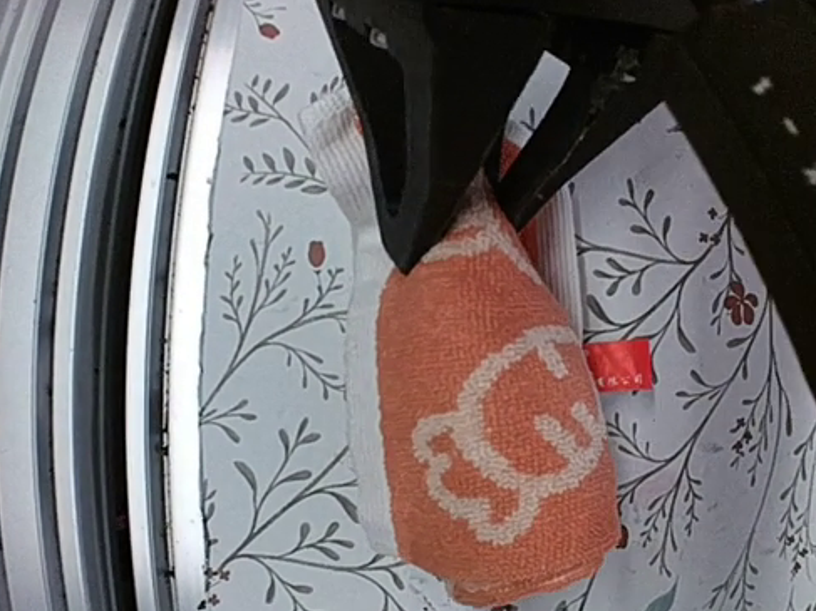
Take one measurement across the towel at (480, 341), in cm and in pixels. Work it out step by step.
Physical span ≈ 5.7 cm
Endpoints: (347, 360), (572, 328)
Span in pixels = sqrt((572 - 347)^2 + (360 - 328)^2) = 227 px
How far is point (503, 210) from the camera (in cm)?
13.5
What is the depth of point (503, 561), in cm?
11.4
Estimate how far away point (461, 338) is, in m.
0.121
